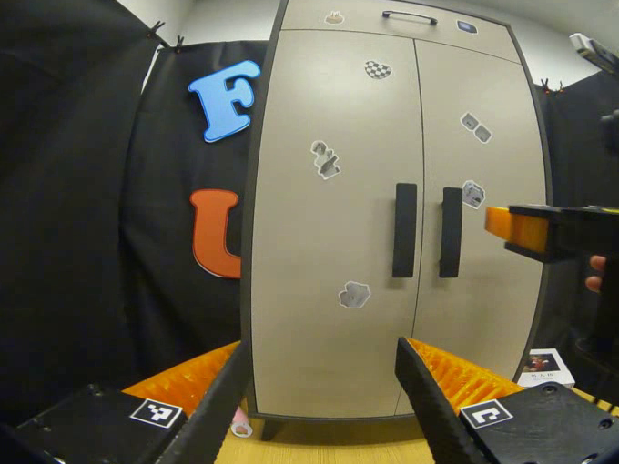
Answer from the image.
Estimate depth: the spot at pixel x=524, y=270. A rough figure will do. 0.38 m from the camera.
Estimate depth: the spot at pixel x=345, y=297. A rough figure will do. 0.39 m from the camera.
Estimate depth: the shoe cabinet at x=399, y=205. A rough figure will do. 0.36 m from the camera.
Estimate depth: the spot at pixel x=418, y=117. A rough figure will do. 0.38 m from the camera.
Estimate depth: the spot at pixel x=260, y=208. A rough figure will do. 0.39 m from the camera.
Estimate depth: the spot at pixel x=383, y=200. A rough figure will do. 0.39 m from the camera.
